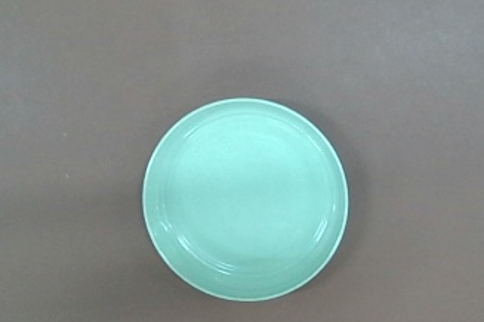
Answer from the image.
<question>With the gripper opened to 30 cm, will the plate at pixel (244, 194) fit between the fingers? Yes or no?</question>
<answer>Yes</answer>
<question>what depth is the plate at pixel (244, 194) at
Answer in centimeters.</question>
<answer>57.1 cm</answer>
